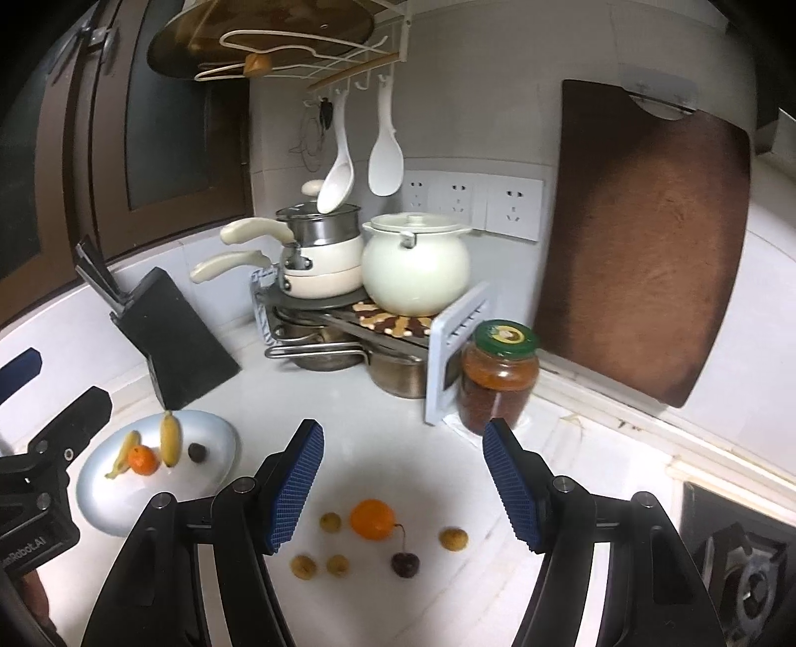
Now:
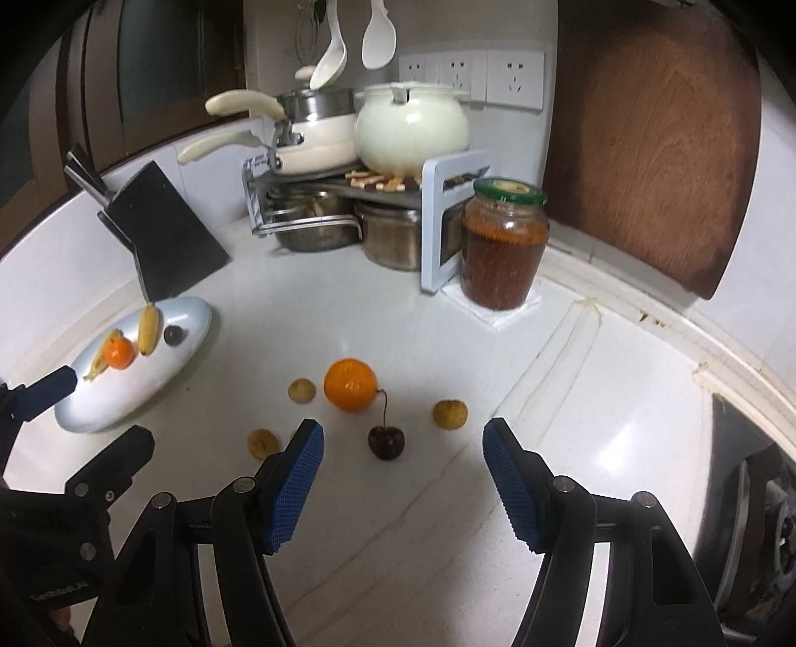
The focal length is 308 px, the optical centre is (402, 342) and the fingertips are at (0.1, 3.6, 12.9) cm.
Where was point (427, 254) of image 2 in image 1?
[431, 397]
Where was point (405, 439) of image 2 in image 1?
[420, 561]
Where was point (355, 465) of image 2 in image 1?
[380, 580]
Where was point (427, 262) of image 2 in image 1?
[430, 404]
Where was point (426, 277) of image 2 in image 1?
[430, 415]
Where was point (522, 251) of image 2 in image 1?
[514, 395]
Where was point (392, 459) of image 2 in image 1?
[410, 577]
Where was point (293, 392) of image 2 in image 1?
[324, 523]
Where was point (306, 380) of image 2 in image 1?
[334, 514]
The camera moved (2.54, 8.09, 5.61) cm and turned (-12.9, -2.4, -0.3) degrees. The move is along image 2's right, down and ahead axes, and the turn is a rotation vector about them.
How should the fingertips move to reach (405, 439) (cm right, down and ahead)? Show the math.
In image 1: (420, 561)
Lens distortion: too large to triangulate
Depth by eye ~ 24.4 cm
Right of the camera ~ 0.2 cm
Down from the camera ~ 8.0 cm
From the fingertips = (right, down, depth) - fingertips = (0.2, 8.0, 24.4) - (0.1, 3.6, 12.9) = (0.1, 4.4, 11.5) cm
Between the fingers? no
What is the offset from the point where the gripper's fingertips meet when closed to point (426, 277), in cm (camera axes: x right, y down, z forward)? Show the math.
In image 1: (430, 415)
Lens distortion: small
Corrected for the turn = (430, 415) rotated by (12.9, 2.4, 0.3) degrees = (442, 345)
Disparity in y = 345 - 277 = 68 px
Pixels from centre = 345 - 342 = 3 px
Depth = (focal length * move down - pixels from centre * move ahead) / disparity = (308 * 8.09 - 3 * 5.61) / 68 = (2491.72 - 16.83) / 68 = 2474.89 / 68 = 36.4 cm
Right of the camera ~ 2.9 cm
Down from the camera ~ -7.8 cm
From the fingertips = (right, down, depth) - fingertips = (2.9, -7.8, 36.4) - (0.1, 3.6, 12.9) = (2.8, -11.4, 23.5) cm
Between the fingers? no
